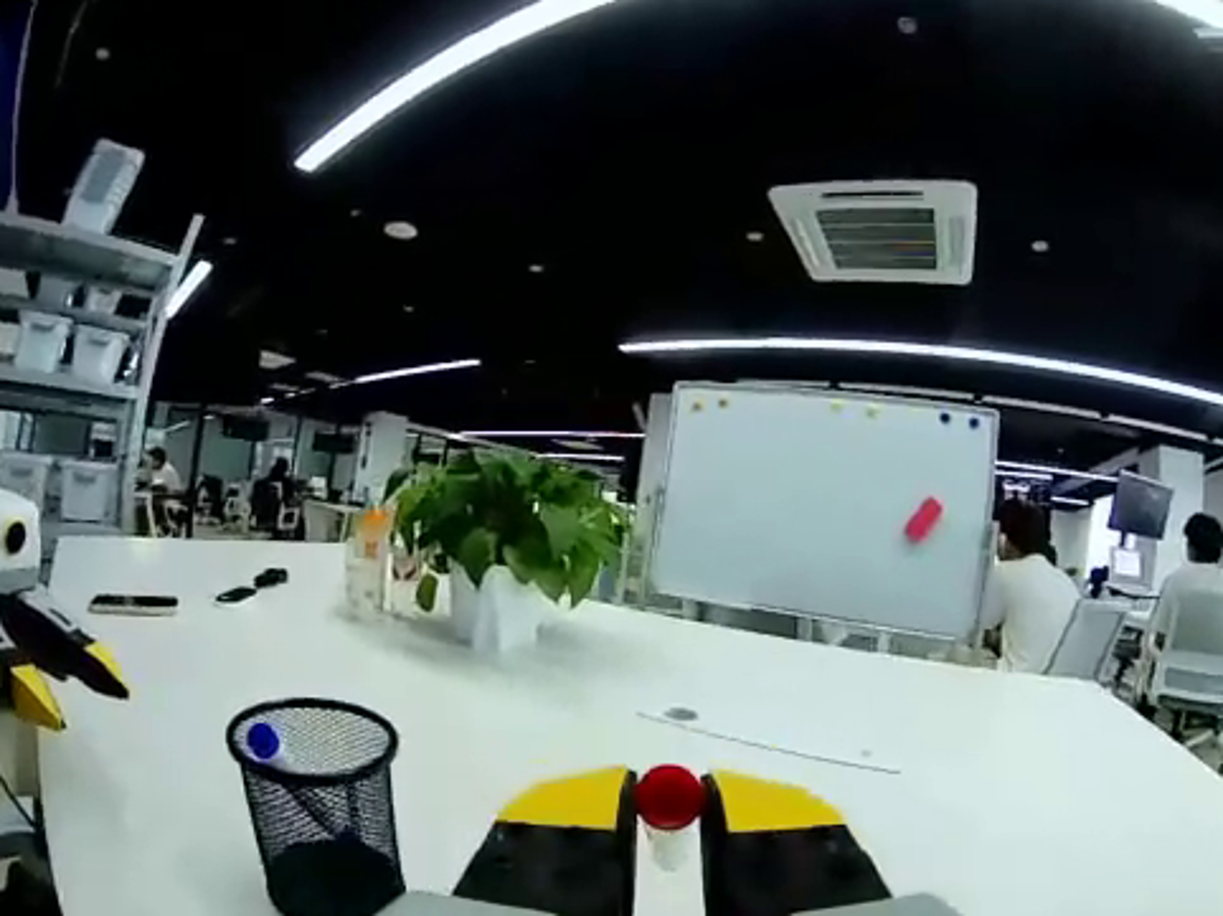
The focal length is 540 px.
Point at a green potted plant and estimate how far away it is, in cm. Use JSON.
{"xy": [521, 531], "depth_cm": 70.3}
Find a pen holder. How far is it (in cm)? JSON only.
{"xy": [318, 759], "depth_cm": 22.5}
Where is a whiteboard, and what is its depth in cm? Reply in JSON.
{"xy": [797, 488], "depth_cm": 134.8}
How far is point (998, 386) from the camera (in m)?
3.885
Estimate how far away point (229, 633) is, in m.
0.562
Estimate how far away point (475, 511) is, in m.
0.694
